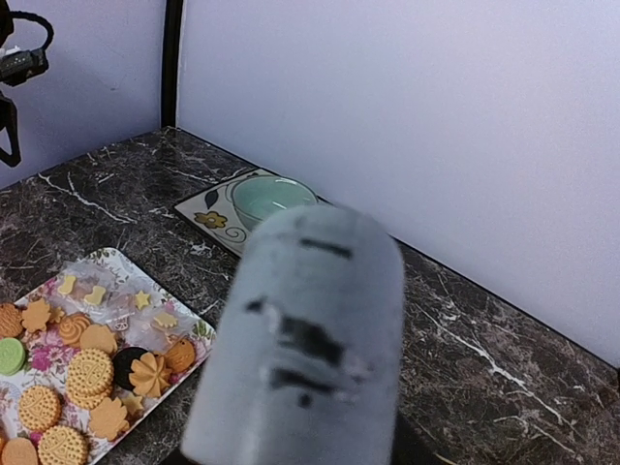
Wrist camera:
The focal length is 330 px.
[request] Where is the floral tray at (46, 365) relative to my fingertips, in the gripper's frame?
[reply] 10.3 inches left, 5.6 inches down, 4.2 inches forward
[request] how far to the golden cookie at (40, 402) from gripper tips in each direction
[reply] 9.5 inches left, 5.7 inches down, 2.4 inches forward
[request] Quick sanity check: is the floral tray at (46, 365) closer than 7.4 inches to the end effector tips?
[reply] no
